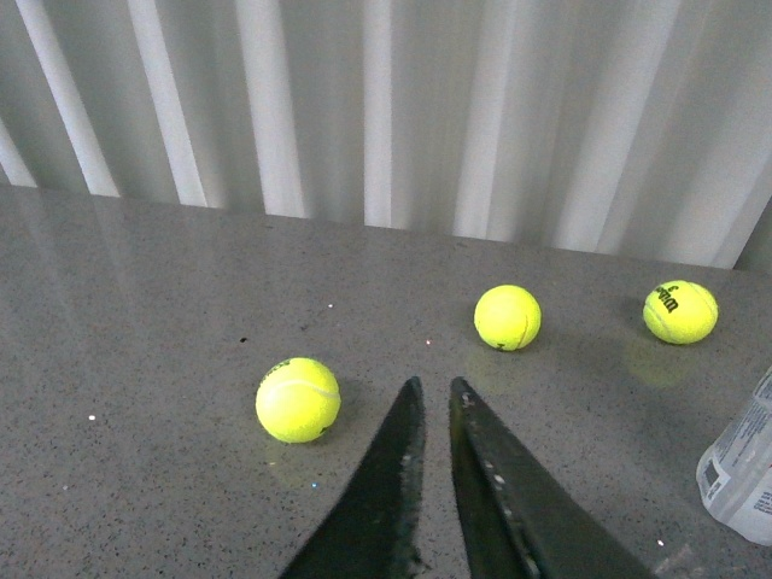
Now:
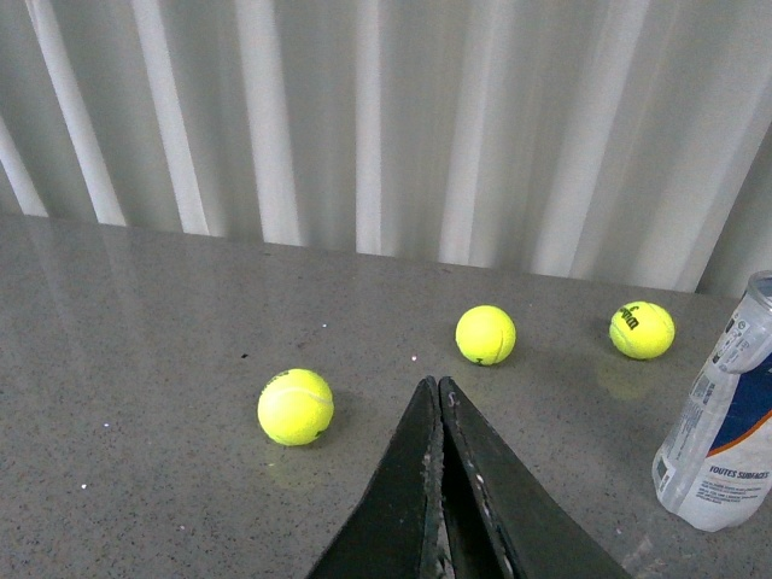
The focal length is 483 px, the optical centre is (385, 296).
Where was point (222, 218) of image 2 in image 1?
[221, 189]
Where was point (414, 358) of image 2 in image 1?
[428, 343]
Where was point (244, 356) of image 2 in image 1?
[243, 340]
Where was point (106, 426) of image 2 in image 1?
[92, 419]
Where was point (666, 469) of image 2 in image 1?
[717, 476]
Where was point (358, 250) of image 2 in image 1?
[367, 222]
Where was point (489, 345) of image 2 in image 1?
[511, 329]
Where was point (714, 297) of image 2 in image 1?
[755, 274]
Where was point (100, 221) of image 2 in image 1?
[92, 192]
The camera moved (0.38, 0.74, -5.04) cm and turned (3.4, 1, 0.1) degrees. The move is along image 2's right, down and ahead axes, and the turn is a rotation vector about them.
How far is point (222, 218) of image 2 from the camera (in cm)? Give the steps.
Match in image 1: (221, 189)
Lens distortion: small
With the camera's turn undone = (221, 189) rotated by (-3.4, -1, -0.1) degrees = (213, 218)
Parallax in x = 213 - 222 = -9 px, too small to triangulate
Estimated depth ≈ 79.6 cm
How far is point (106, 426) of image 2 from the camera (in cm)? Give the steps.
Match in image 1: (92, 419)
Lens distortion: small
With the camera's turn undone = (92, 419) rotated by (-3.4, -1, -0.1) degrees = (75, 452)
Parallax in x = 75 - 106 = -31 px
Pixels from centre = 75 - 385 = -310 px
Depth = (focal length × move right - pixels from centre × move ahead) / parallax = (483 × 0.38 - (-310) × (-5.04)) / (-31) = (183.54 - 1562.4) / (-31) = -1378.86 / (-31) = 44.5 cm
